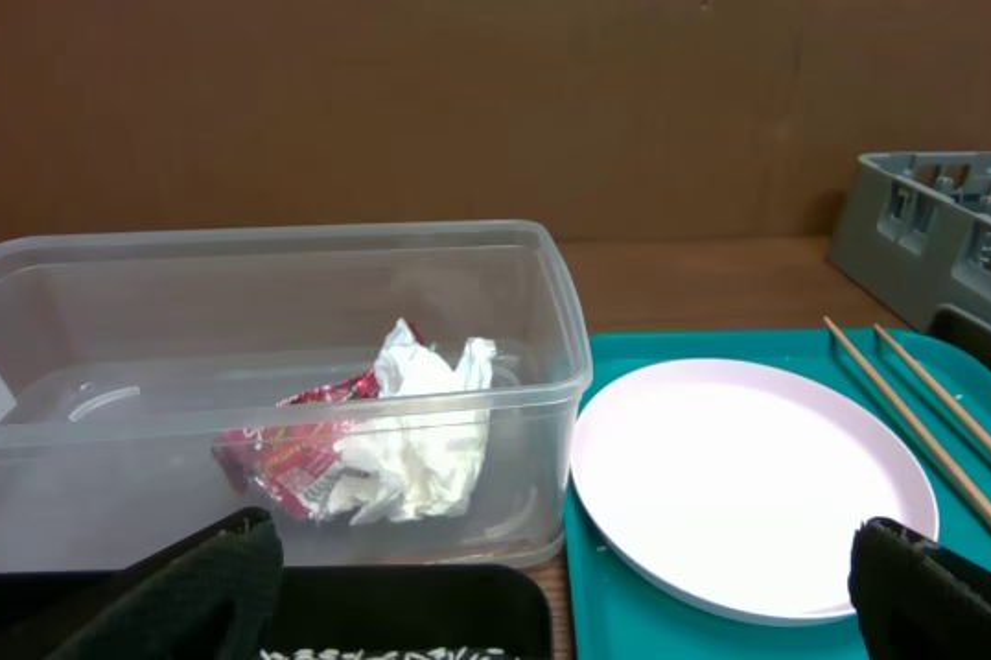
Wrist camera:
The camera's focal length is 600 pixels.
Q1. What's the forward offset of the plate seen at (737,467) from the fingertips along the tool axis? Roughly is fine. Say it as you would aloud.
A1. twenty centimetres

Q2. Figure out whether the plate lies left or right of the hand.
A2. right

